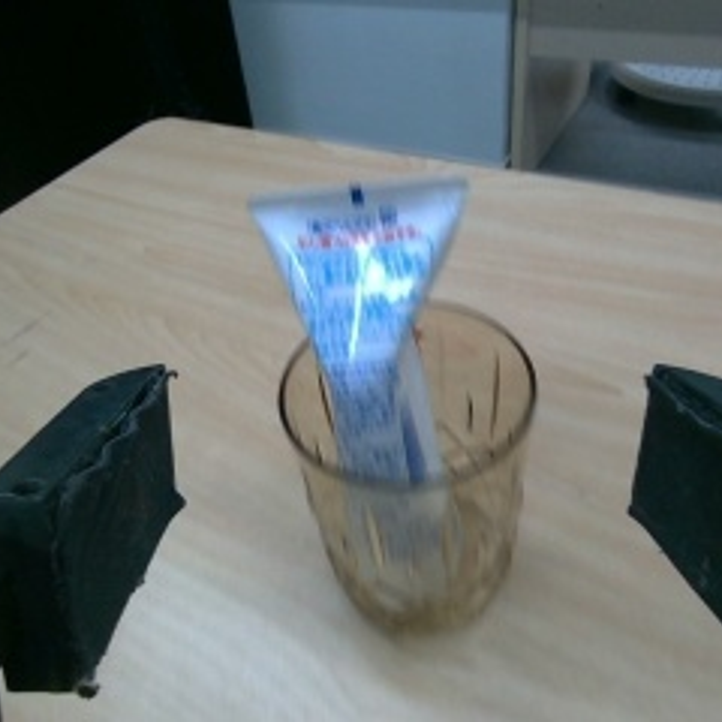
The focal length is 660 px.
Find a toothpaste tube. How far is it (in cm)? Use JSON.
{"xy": [359, 236], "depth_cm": 19.6}
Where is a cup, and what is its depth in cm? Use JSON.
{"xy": [416, 533], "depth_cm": 19.9}
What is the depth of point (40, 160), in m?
1.381
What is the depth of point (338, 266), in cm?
19.3
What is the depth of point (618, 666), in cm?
22.4
